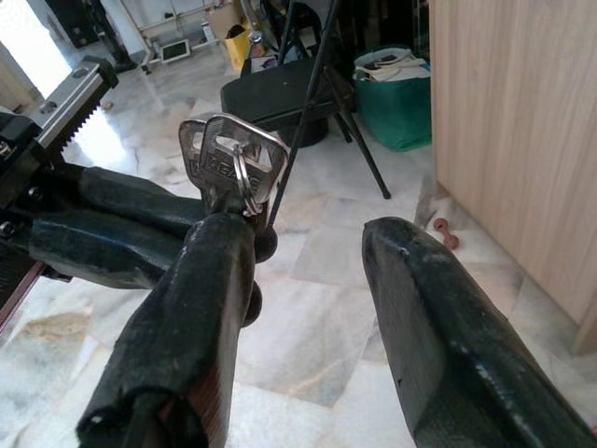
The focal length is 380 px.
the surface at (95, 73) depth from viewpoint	154 mm
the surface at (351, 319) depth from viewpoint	879 mm
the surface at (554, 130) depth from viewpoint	583 mm
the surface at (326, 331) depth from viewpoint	877 mm
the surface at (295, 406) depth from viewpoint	792 mm
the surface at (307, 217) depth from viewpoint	1160 mm
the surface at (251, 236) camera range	97 mm
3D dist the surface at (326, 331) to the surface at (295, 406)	174 mm
